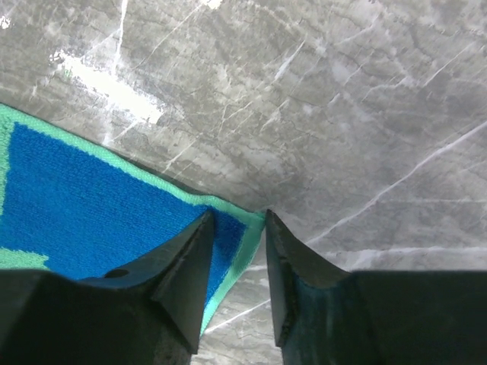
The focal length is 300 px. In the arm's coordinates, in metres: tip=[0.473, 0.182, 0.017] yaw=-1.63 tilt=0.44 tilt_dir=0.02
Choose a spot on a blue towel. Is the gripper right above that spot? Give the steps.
Blue towel: pixel (81, 212)
Where the gripper would land: (238, 217)
Gap right in the image ≈ -0.081 m
Gap up in the image ≈ 0.002 m
Image right, in the arm's axes = (cos(yaw), sin(yaw)) = (cos(-1.63), sin(-1.63)) = (-0.059, -0.998)
Image up, in the arm's axes = (-sin(yaw), cos(yaw)) = (0.998, -0.059)
Move = gap right × image right + gap up × image up = -0.081 × (-0.059, -0.998) + 0.002 × (0.998, -0.059) = (0.007, 0.081) m
Target = tip + move = (0.473, 0.182) + (0.007, 0.081) = (0.480, 0.263) m
Length of the move = √(0.007² + 0.081²) = 0.081 m
Lined up (within 0.02 m)? 0.081 ≥ 0.02, so no
